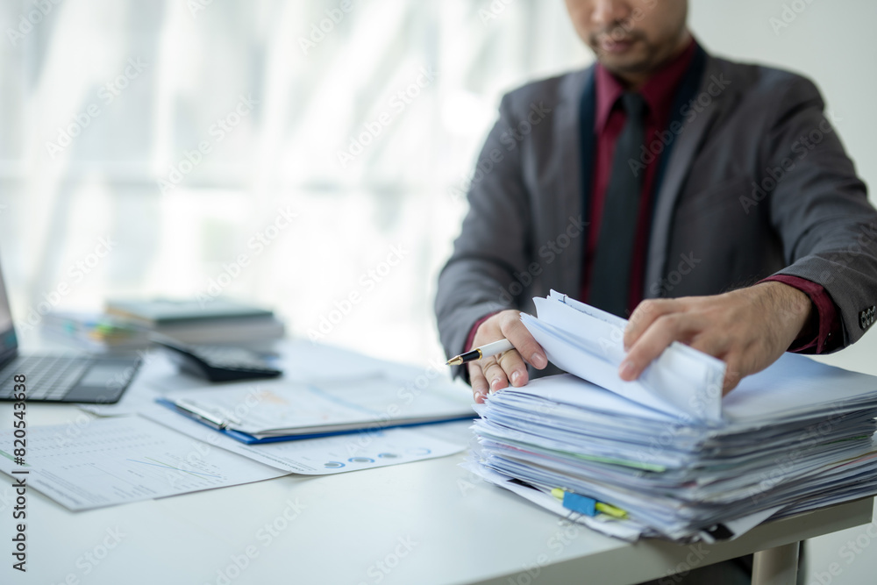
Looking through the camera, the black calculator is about 142.2 centimeters away.
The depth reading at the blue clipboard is 114.5 centimeters.
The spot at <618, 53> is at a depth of 154.1 centimeters.
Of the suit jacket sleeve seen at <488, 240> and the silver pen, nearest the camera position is the silver pen.
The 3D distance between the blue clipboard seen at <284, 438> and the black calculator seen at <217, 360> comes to 30.6 centimeters.
